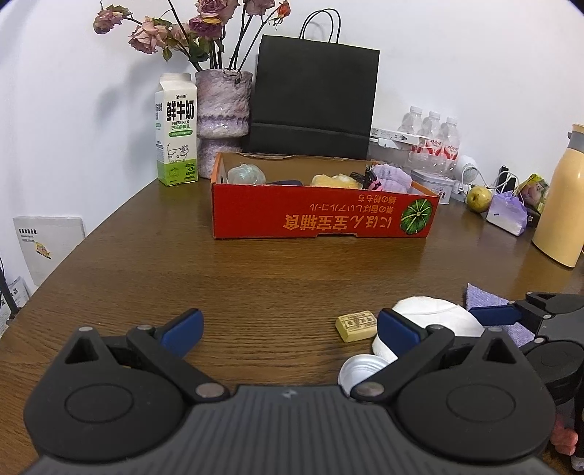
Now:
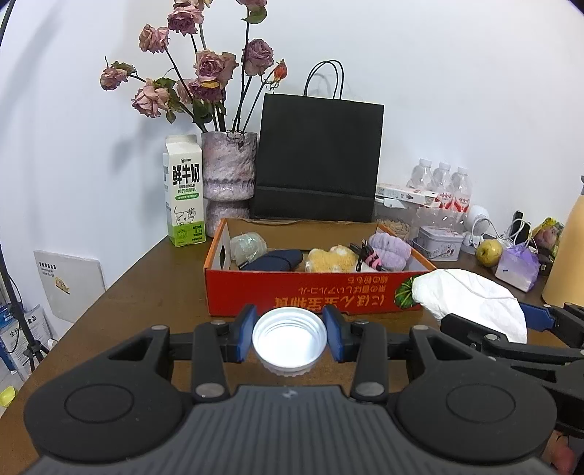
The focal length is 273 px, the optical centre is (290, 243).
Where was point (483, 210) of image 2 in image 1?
[471, 160]
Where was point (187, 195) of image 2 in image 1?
[181, 131]
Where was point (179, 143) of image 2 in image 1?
[174, 81]
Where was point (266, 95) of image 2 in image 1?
[264, 37]
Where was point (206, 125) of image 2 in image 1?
[202, 64]
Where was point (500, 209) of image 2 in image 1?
[487, 162]
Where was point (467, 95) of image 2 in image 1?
[457, 52]
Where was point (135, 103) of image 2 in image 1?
[133, 38]
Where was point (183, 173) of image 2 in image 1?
[177, 109]
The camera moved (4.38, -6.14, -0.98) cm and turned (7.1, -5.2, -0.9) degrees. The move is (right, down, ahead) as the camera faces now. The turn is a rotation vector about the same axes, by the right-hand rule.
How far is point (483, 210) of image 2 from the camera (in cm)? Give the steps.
Match in image 1: (471, 160)
Lens distortion: too large to triangulate
Depth ≈ 60.8 cm
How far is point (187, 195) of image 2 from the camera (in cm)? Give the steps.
Match in image 1: (181, 131)
Lens distortion: too large to triangulate
Depth ≈ 52.2 cm
